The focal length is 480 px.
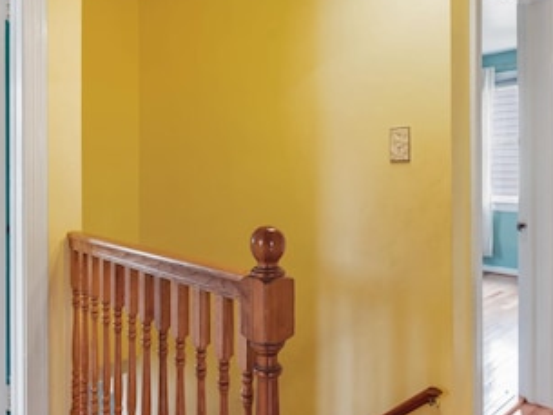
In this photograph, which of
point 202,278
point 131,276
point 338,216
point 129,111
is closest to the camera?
point 202,278

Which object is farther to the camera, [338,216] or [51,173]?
[338,216]

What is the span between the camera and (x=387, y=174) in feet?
6.23

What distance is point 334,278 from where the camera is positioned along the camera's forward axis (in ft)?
7.13

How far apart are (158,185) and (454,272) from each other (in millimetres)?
2146

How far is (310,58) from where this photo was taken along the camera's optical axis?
2.16 metres

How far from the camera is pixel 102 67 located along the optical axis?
328 centimetres

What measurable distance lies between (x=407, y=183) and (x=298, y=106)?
2.28ft

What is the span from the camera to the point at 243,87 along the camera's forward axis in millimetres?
2542

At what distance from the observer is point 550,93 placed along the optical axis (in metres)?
2.33

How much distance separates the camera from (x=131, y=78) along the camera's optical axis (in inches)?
134

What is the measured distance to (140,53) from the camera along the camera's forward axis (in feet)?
11.1

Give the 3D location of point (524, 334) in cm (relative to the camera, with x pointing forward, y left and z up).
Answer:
(251, -123, -62)

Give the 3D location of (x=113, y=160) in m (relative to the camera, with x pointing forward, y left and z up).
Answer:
(3.38, 1.16, 0.35)

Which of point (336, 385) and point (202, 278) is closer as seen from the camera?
point (202, 278)

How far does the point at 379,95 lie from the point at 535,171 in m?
1.05

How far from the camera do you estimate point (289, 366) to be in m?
2.45

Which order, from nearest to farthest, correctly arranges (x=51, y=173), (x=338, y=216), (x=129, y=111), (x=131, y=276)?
(x=131, y=276) → (x=51, y=173) → (x=338, y=216) → (x=129, y=111)

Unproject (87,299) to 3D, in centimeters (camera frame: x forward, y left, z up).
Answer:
(170, 65, -31)

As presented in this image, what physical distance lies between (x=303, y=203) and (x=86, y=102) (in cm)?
187

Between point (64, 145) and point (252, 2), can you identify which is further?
point (252, 2)

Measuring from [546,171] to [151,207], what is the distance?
7.89 ft

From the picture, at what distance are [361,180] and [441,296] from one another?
0.54 metres
